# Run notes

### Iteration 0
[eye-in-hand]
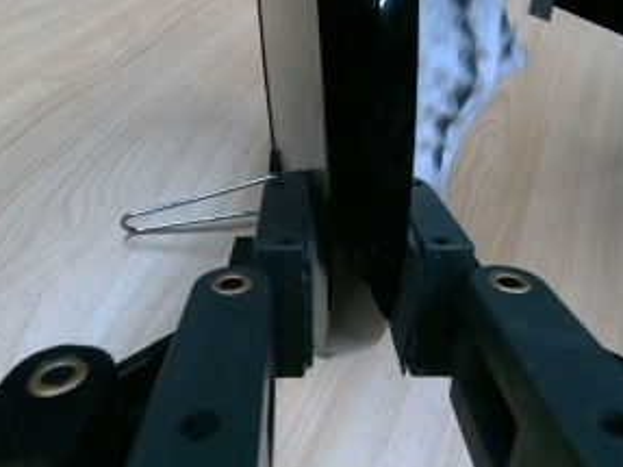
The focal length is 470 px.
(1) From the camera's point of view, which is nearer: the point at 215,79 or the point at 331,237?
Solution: The point at 331,237
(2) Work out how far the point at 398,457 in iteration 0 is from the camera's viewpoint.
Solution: 183 mm
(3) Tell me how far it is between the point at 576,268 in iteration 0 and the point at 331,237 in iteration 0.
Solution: 225 mm

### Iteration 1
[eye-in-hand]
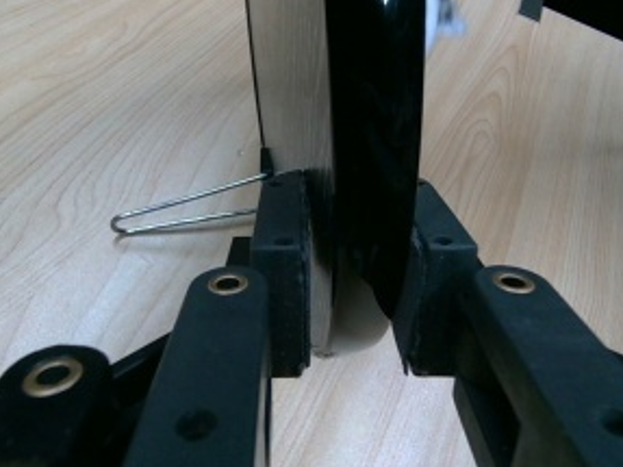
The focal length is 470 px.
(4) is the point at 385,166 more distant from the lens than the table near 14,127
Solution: No

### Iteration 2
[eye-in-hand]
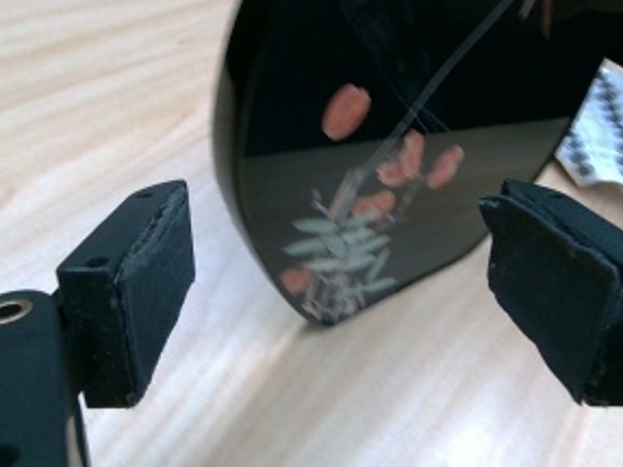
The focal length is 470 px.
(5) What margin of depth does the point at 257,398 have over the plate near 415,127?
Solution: 35 mm

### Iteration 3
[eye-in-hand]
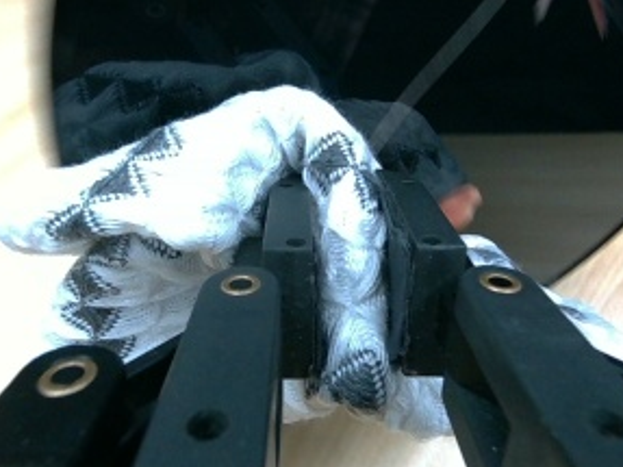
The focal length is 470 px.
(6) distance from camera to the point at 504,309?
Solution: 68 mm
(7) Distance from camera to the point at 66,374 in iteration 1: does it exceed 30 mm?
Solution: Yes
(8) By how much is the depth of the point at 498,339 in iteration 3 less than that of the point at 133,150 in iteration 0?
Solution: 182 mm

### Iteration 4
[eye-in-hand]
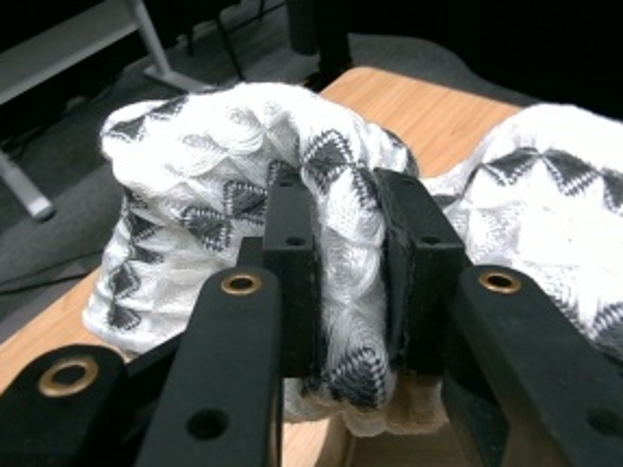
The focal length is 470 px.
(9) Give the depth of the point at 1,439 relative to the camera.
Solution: 50 mm
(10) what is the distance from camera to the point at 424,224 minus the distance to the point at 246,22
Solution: -2241 mm
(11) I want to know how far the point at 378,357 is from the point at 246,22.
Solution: 2509 mm
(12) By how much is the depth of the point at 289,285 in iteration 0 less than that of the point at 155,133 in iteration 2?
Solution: 191 mm
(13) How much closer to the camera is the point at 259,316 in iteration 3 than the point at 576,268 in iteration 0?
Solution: 194 mm
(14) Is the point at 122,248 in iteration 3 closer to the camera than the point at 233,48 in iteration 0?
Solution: Yes
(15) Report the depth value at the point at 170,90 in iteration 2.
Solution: 302 mm
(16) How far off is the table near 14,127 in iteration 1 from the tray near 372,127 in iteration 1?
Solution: 232 mm
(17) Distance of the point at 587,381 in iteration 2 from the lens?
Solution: 77 mm
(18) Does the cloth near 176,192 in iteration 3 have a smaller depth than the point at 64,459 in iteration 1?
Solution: No
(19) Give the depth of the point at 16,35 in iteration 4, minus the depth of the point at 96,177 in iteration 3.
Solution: 1629 mm
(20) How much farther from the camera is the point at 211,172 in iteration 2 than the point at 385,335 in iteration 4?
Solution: 176 mm
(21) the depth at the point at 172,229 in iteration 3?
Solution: 82 mm
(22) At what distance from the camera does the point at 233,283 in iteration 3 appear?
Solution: 71 mm
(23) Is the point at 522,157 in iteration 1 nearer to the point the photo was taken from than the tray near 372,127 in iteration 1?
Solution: No
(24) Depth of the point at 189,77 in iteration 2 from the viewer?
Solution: 315 mm
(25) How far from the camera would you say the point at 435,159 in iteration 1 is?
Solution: 287 mm
